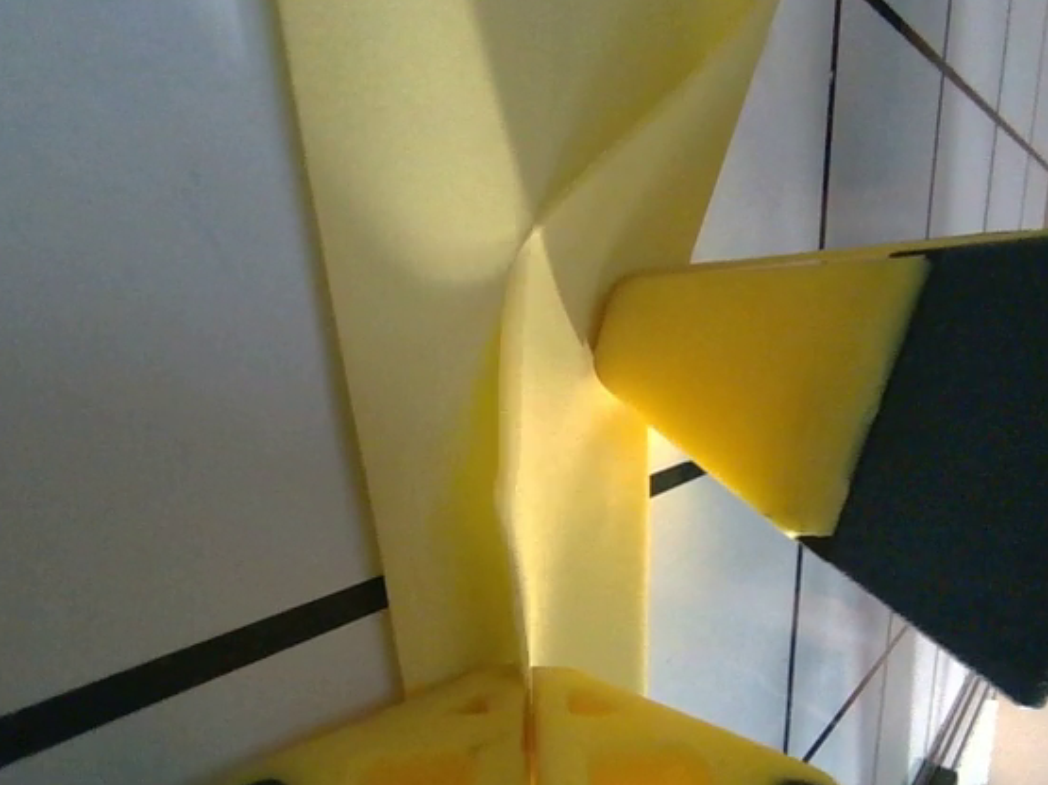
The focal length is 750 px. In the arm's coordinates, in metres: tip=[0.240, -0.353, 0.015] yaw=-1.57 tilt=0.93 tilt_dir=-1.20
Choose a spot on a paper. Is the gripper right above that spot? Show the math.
Paper: pixel (518, 133)
Spot straight below the gripper: (487, 685)
Error right in the picture ≈ 0.004 m
Error up in the picture ≈ 0.069 m
Picture right, in the arm's axes = (cos(yaw), sin(yaw)) = (cos(-1.57), sin(-1.57)) = (0.001, -1.000)
Picture up, in the arm's axes = (-sin(yaw), cos(yaw)) = (1.000, 0.001)
Move = error right × picture right + error up × picture up = 0.004 × (0.001, -1.000) + 0.069 × (1.000, 0.001) = (0.069, -0.004) m
Target = tip + move = (0.240, -0.353) + (0.069, -0.004) = (0.309, -0.357) m
Distance to move = √(0.069² + (-0.004)²) = 0.069 m
Lined up (within 0.02 m)? 0.069 ≥ 0.02, so no
